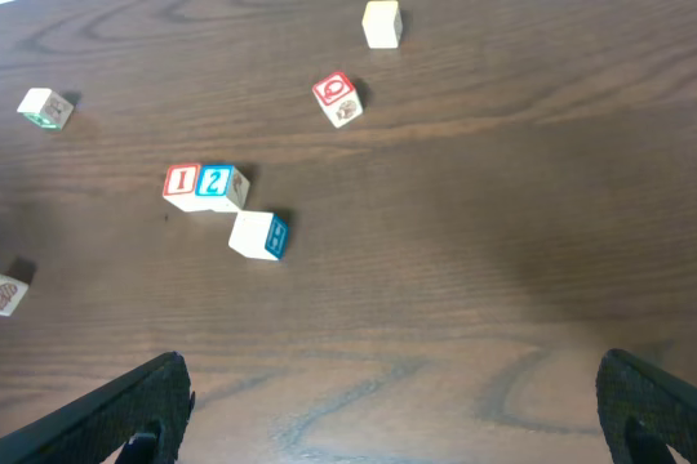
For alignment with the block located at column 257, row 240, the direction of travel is left.
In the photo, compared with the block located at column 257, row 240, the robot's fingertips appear lower.
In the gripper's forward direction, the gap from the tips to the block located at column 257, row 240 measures 21.2 cm.
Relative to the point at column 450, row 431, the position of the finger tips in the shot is higher.
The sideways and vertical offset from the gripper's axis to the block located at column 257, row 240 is 9.9 cm left and 6.7 cm down.
